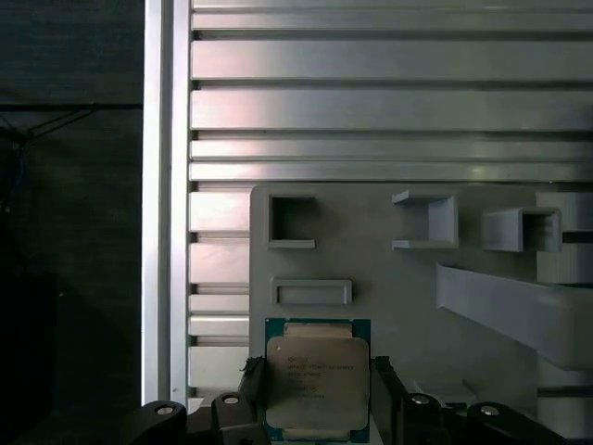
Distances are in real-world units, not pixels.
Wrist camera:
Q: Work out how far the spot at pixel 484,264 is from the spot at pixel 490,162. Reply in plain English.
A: The Euclidean distance from the spot at pixel 484,264 to the spot at pixel 490,162 measures 0.080 m.
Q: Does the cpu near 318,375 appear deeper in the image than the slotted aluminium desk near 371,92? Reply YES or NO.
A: NO
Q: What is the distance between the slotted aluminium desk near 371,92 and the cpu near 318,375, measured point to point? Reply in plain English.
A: Taking depth into account, the slotted aluminium desk near 371,92 and the cpu near 318,375 are 0.220 m apart.
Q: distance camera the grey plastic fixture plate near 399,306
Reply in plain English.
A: The depth of the grey plastic fixture plate near 399,306 is 0.276 m.
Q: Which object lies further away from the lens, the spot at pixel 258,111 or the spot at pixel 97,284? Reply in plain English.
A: Of the spot at pixel 258,111 and the spot at pixel 97,284, the one farther from the camera is the spot at pixel 97,284.
